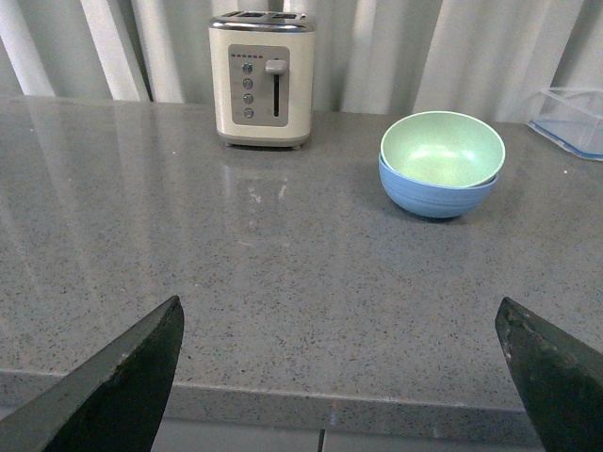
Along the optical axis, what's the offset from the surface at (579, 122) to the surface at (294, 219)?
-9.0 inches

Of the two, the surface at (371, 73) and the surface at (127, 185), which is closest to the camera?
The surface at (127, 185)

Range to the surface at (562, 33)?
27.3 inches

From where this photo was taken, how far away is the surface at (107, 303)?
11.9 inches

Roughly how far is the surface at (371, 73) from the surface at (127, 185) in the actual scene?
20.5 inches

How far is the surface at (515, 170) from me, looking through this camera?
22.8 inches

